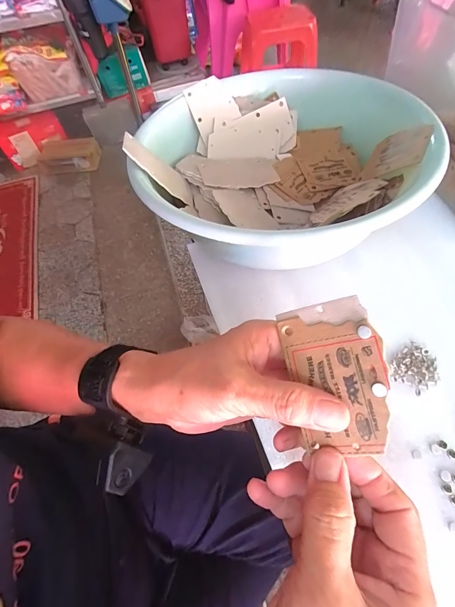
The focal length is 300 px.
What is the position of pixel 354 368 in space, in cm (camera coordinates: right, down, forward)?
(7.0, 3.6, 16.9)

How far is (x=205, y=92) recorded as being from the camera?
0.36 m

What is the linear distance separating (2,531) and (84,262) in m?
1.29

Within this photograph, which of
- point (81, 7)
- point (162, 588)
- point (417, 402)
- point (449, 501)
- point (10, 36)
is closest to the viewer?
point (449, 501)

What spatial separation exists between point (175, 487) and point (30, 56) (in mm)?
1971

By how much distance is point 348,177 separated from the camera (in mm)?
346

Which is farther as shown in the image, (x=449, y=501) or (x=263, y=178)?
(x=263, y=178)

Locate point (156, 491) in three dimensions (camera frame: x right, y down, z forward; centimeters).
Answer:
(-8.3, 22.1, 36.9)

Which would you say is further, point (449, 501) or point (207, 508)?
point (207, 508)

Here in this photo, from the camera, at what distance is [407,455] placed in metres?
0.23

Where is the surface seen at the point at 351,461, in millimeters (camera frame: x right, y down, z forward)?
(68, 87, 171)

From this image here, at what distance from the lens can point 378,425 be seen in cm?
16.1

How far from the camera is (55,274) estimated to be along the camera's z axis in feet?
4.34

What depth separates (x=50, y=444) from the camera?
35.6 cm

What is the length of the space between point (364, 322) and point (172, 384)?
11.8 cm

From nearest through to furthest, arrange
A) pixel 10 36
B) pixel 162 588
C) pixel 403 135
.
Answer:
1. pixel 403 135
2. pixel 162 588
3. pixel 10 36

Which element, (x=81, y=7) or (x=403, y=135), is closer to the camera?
(x=403, y=135)

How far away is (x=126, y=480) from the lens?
0.687 feet

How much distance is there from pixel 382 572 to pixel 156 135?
1.368 feet

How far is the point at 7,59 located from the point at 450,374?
2.09m

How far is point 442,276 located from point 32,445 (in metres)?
0.48

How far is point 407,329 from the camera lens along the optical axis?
11.12 inches

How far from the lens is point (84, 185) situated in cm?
164.3
